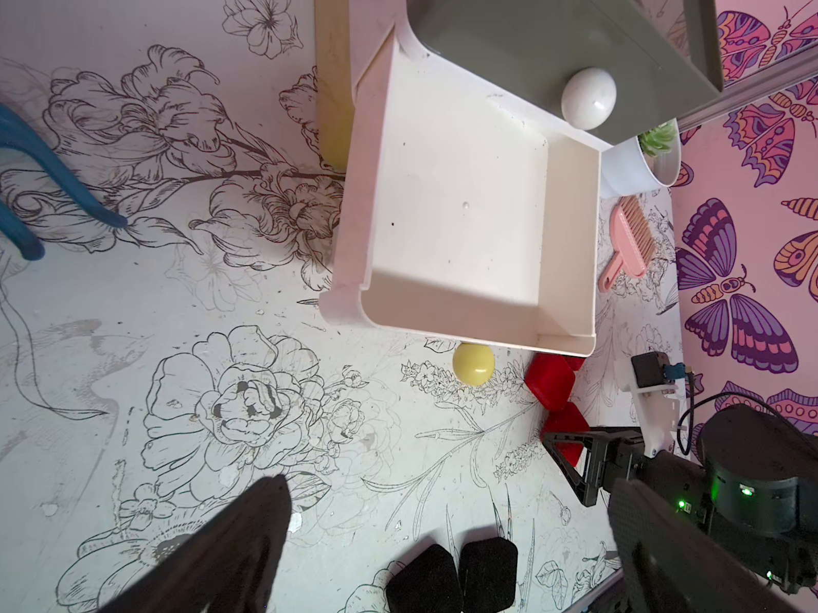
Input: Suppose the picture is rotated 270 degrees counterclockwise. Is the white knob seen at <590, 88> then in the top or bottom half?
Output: Bottom
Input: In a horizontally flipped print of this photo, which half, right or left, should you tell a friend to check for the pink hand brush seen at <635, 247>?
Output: Left
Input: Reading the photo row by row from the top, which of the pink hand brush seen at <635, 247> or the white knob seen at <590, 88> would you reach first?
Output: The white knob
